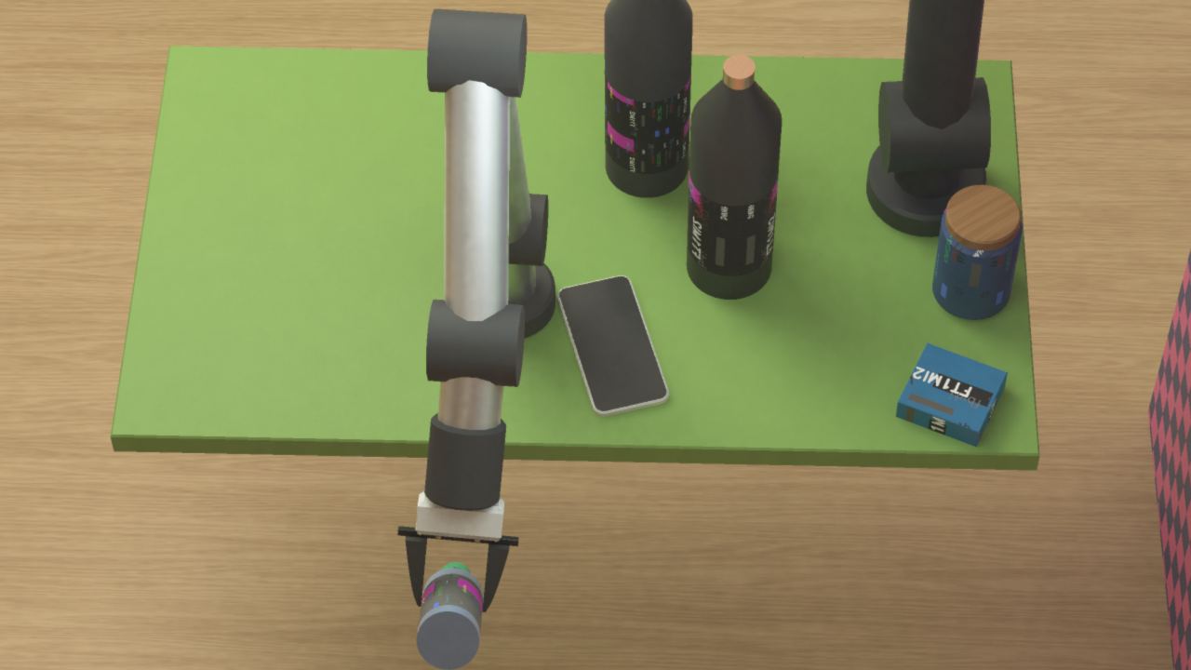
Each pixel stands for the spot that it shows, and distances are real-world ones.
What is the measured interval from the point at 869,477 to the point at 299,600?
72.7cm

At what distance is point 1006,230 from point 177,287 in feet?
2.765

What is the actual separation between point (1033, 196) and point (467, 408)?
1594 mm

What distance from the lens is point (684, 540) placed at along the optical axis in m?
3.606

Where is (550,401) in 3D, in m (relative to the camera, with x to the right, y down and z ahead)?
(-0.045, 0.066, 2.900)

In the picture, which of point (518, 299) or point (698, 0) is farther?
point (698, 0)

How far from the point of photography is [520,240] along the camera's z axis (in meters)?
2.830

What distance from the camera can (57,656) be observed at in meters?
3.517

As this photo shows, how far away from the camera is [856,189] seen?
305.3cm

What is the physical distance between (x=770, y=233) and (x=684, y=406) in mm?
195

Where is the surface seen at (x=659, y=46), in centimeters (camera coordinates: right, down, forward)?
(6.2, -28.3, 285.8)

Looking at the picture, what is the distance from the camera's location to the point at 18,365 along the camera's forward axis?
3.767m

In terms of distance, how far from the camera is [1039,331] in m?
3.786

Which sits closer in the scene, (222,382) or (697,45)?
(222,382)

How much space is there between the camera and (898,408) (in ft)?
9.422

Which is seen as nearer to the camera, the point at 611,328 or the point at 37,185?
the point at 611,328

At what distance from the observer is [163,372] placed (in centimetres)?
292.3
